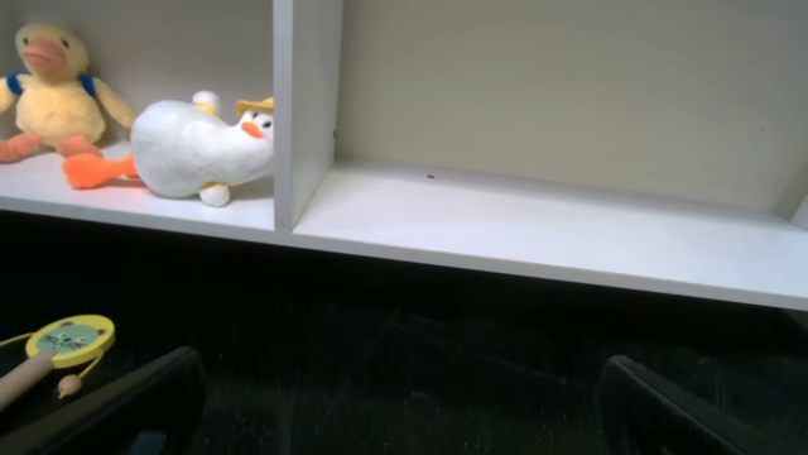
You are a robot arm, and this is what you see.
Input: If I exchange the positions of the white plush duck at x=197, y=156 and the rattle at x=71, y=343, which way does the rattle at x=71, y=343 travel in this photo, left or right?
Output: right
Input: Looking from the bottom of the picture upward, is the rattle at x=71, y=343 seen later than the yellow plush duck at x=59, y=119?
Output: no
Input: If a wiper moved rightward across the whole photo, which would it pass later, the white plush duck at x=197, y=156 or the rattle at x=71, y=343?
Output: the white plush duck
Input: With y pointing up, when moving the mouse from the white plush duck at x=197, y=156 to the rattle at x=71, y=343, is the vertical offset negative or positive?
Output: negative
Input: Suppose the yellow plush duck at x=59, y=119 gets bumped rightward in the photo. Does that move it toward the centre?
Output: yes
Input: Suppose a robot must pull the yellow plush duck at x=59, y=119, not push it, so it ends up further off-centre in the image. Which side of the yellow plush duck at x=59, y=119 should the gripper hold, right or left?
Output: left
